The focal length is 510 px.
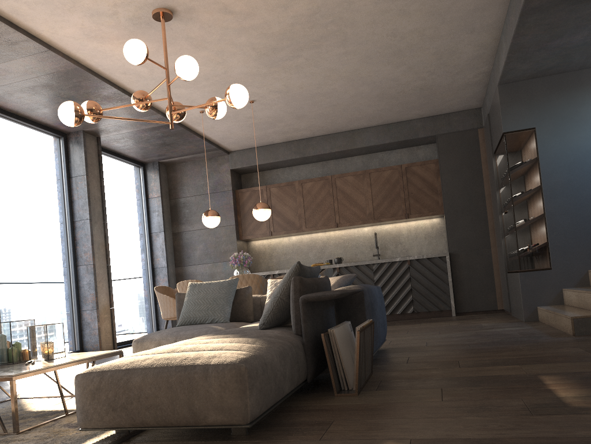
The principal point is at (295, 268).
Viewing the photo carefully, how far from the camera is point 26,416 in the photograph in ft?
9.80

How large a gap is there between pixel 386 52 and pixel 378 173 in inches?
109

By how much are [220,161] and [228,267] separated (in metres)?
1.82

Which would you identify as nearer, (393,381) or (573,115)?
(393,381)

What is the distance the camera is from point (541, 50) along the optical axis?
16.7ft

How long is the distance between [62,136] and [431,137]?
5.34m

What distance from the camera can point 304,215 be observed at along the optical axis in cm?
844

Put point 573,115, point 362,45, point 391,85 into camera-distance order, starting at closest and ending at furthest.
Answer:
1. point 362,45
2. point 573,115
3. point 391,85

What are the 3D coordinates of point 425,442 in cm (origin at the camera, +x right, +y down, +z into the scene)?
(48, 64, 189)

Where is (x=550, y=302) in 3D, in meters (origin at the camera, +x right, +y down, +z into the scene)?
(2.88, 0.37, 5.74)

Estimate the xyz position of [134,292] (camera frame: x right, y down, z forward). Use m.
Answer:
(-2.57, 0.37, 8.14)

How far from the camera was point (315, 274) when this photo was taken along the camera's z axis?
3.50 meters

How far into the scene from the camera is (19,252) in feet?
19.6

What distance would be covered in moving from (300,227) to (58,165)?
372cm

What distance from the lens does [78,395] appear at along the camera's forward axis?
7.53 feet

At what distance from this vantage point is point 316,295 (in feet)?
9.53

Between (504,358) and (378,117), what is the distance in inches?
197

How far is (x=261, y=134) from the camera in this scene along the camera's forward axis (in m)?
7.93

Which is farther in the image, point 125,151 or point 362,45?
point 125,151

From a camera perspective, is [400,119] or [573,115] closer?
[573,115]

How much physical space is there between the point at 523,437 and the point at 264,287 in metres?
3.99

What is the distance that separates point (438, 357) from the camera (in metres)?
3.85

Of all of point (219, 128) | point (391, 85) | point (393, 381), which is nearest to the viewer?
point (393, 381)
